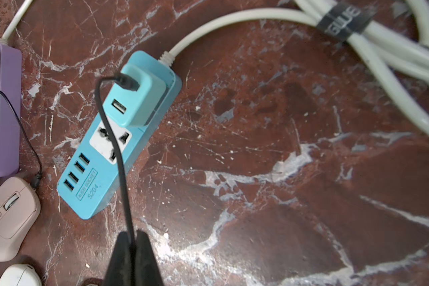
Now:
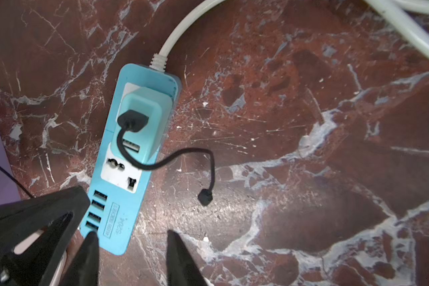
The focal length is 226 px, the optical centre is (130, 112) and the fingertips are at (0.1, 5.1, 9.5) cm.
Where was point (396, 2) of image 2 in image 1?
[382, 57]
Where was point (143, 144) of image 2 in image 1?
[129, 108]
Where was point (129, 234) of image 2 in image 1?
[98, 202]
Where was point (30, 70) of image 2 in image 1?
[62, 42]
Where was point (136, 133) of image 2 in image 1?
[124, 91]
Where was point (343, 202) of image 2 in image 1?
[303, 238]
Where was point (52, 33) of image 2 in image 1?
[89, 16]
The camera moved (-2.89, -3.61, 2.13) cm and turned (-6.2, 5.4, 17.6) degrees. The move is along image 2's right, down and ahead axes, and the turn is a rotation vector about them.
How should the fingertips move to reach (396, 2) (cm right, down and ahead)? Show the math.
Same point in image 1: (382, 57)
Lens distortion: small
Corrected for the turn = (382, 57) rotated by (6.2, -5.4, -17.6) degrees = (320, -32)
Shift in x = 320 − 396 = -76 px
Pixels from centre = 320 − 130 = 190 px
Depth = (focal length × move right − pixels from centre × move ahead) / shift = (226 × (-2.89) − 190 × 2.13) / (-76) = (-653.14 − 404.7) / (-76) = -1057.84 / (-76) = 13.9 cm
Right of the camera ≈ 16.4 cm
Down from the camera ≈ -6.3 cm
From the fingertips = (right, down, depth) − fingertips = (16.4, -6.3, 13.9) − (0.1, 5.1, 9.5) = (16.3, -11.4, 4.4) cm
Between the fingers? no
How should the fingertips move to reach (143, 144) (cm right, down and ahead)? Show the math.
Same point in image 1: (129, 108)
Lens distortion: small
Corrected for the turn = (129, 108) rotated by (6.2, -5.4, -17.6) degrees = (103, 87)
Shift in y = 87 − 144 = -57 px
Pixels from centre = 87 − 112 = -25 px
Depth = (focal length × move down − pixels from centre × move ahead) / shift = (226 × (-3.61) − (-25) × 2.13) / (-57) = (-815.86 − (-53.25)) / (-57) = -762.61 / (-57) = 13.4 cm
Right of the camera = (x − centre x) × depth / focal length = (143 − 130) × 13.4 / 226 = 0.8 cm
Down from the camera = (y − centre y) × depth / focal length = (144 − 112) × 13.4 / 226 = 1.9 cm
From the fingertips = (right, down, depth) − fingertips = (0.8, 1.9, 13.4) − (0.1, 5.1, 9.5) = (0.7, -3.2, 3.9) cm
Between the fingers? no
